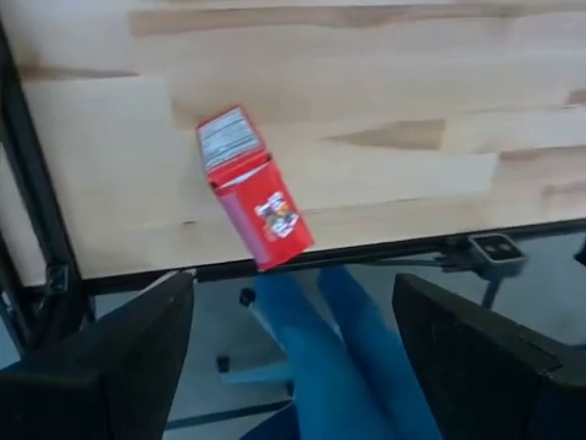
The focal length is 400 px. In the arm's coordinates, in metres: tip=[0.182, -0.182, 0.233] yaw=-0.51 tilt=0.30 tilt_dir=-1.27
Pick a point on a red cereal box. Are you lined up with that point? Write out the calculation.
Red cereal box: at (242, 171)
Where the gripper would land: (208, 89)
Error right in the image ≈ 0.005 m
Error up in the image ≈ -0.020 m
Image right, in the arm's axes = (cos(yaw), sin(yaw)) = (cos(-0.51), sin(-0.51)) = (0.873, -0.488)
Image up, in the arm's axes = (-sin(yaw), cos(yaw)) = (0.488, 0.873)
Move = error right × image right + error up × image up = 0.005 × (0.873, -0.488) + (-0.020) × (0.488, 0.873) = (-0.005, -0.020) m
New position = tip + move = (0.182, -0.182) + (-0.005, -0.020) = (0.177, -0.202) m
Distance to move = √((-0.005)² + (-0.020)²) = 0.021 m
Lined up (within 0.02 m)? 0.021 ≥ 0.02, so no
